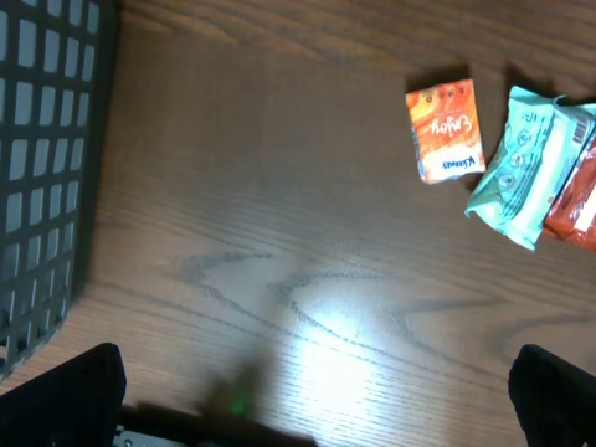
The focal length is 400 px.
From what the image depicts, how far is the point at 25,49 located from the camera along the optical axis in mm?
248

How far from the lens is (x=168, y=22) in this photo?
36.0cm

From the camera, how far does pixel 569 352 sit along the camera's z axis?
0.365 metres

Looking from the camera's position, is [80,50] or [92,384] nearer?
[92,384]

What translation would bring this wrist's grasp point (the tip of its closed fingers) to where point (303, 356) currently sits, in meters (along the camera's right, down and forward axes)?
(0.003, 0.099, 0.307)

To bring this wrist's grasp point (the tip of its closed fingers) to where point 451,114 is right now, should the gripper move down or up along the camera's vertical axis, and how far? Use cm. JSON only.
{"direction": "up", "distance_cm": 11.8}

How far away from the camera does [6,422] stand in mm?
63

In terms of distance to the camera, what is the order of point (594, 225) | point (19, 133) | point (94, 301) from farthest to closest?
point (94, 301) → point (594, 225) → point (19, 133)

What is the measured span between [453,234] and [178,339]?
0.956 feet

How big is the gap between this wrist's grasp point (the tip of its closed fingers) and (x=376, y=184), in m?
0.283

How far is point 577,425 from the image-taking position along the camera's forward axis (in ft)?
0.231

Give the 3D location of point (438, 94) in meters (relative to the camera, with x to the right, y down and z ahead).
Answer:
(0.110, -0.101, 0.310)

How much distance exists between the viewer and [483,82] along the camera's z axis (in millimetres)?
333

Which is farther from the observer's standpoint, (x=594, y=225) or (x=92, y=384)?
(x=594, y=225)

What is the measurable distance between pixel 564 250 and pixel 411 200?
0.472ft

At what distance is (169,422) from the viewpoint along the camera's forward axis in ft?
1.437

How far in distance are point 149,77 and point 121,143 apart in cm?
6.7

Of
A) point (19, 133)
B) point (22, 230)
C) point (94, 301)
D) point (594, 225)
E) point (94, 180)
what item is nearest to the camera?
point (19, 133)

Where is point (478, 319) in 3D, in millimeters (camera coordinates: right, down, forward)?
(170, 90, 371)

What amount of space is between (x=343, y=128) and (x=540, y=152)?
0.523 feet

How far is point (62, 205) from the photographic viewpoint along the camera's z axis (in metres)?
0.337

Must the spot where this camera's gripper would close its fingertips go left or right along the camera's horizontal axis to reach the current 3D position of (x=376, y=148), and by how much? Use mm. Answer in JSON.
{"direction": "right", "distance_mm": 67}

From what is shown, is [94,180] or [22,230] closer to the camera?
[22,230]

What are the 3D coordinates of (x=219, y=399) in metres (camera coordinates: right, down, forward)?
(-0.082, 0.184, 0.424)

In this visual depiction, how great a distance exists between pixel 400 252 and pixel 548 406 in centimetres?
29.4

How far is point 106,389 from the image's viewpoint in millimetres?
91

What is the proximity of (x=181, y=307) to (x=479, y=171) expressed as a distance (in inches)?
12.02
